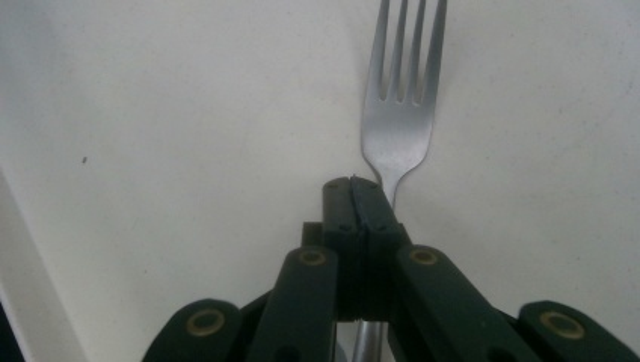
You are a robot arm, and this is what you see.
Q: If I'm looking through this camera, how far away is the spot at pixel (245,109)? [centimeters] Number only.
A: 12.5
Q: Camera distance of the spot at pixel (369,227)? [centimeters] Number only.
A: 7.6
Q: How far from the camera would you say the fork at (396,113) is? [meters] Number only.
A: 0.116
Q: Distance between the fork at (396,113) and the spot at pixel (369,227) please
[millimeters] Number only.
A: 55
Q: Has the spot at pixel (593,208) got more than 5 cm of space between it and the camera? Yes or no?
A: Yes
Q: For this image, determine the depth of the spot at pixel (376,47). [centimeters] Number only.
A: 11.9
